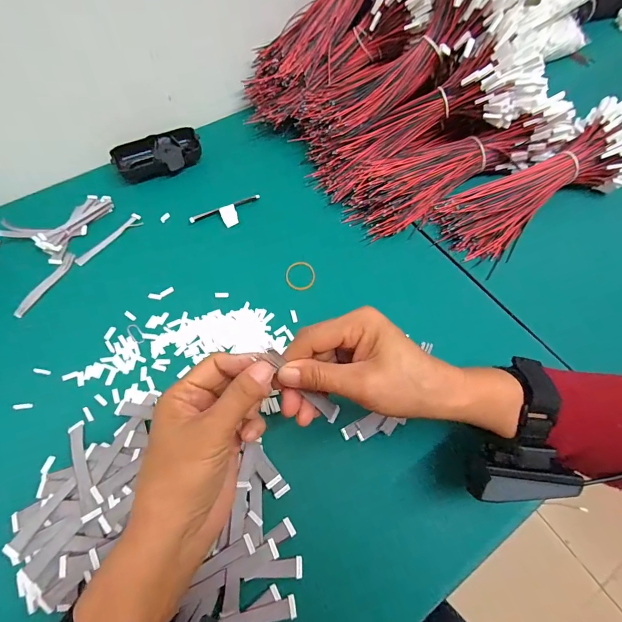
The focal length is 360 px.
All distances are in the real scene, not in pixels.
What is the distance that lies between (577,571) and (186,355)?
3.798 feet

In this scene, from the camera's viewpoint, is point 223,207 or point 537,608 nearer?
point 223,207

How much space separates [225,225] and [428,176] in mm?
249

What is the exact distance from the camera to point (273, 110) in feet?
1.58

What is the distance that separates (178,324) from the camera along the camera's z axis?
365mm

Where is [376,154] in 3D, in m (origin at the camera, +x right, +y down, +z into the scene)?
(0.078, -0.188, 0.429)

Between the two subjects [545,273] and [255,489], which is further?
[545,273]

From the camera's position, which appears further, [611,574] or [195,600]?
[611,574]

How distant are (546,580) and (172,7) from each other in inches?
58.19

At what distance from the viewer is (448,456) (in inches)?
11.85

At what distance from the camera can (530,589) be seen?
3.149 ft

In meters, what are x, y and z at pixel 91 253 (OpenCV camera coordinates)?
(-0.255, -0.067, 0.413)

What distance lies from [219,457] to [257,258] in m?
0.26

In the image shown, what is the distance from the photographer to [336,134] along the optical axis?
44.7 centimetres

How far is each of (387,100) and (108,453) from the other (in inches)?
18.93

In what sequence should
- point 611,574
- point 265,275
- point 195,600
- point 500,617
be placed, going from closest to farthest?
point 195,600 → point 265,275 → point 611,574 → point 500,617

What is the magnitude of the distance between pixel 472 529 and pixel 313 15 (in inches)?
23.45

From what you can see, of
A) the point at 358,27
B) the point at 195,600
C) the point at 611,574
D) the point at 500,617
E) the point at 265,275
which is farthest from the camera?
the point at 500,617

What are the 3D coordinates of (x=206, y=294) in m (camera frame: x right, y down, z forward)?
(-0.113, -0.018, 0.386)

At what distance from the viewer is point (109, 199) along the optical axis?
44.5cm

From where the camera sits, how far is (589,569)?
0.89 metres

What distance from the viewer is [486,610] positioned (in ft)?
3.23

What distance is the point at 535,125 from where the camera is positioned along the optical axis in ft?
1.38
